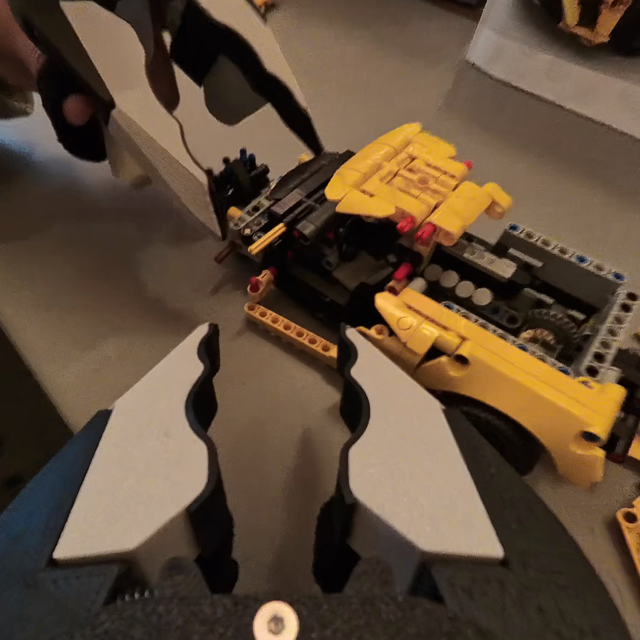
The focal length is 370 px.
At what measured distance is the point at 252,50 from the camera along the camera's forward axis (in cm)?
20.6

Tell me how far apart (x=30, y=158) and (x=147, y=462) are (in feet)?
1.045

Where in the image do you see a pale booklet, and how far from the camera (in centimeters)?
(609, 42), 30.9 centimeters

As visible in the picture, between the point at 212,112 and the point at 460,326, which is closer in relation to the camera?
the point at 460,326

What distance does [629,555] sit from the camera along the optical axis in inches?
6.25

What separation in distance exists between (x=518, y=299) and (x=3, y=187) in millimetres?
341

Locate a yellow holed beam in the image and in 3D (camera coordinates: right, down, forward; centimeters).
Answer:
(291,332), at (-1.7, 0.9, 19.9)

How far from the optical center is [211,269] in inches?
9.16

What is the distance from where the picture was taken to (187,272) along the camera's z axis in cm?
23.1

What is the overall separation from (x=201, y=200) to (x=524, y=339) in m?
0.163

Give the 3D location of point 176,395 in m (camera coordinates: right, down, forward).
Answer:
(-0.037, 0.020, 0.092)

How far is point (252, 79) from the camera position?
8.49 inches

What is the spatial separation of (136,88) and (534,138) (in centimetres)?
28.5

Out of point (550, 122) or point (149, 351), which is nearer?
point (149, 351)

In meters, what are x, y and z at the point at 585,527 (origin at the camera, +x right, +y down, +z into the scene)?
(0.114, 0.091, 0.164)

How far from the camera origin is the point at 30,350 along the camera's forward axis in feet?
0.633

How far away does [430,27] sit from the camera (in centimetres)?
41.2

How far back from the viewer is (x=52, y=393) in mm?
180

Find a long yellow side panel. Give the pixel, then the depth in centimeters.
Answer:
(513, 376), 14.3 centimeters

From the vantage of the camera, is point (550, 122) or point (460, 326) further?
point (550, 122)
